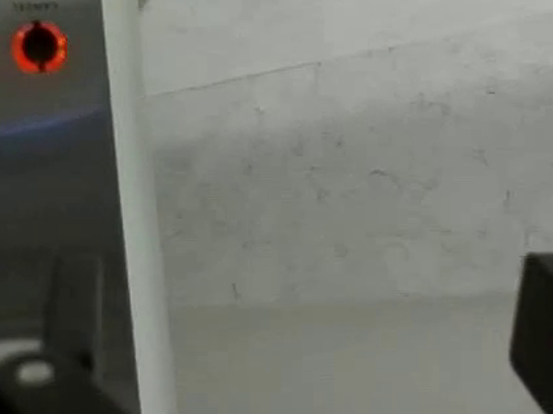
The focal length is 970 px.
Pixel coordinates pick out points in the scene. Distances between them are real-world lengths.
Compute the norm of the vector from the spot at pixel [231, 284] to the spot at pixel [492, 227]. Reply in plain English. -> The straight-line distance between the spot at pixel [231, 284] and the spot at pixel [492, 227] is 17 cm.
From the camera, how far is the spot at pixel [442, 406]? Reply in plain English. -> The z-distance from the camera to the spot at pixel [442, 406] is 60 cm.
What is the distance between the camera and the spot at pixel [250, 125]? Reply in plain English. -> The spot at pixel [250, 125] sits 65 cm from the camera.
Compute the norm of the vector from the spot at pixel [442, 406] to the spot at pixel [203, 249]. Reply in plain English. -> The spot at pixel [442, 406] and the spot at pixel [203, 249] sit about 18 cm from each other.
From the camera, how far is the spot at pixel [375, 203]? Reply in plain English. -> In camera coordinates, the spot at pixel [375, 203] has a depth of 62 cm.
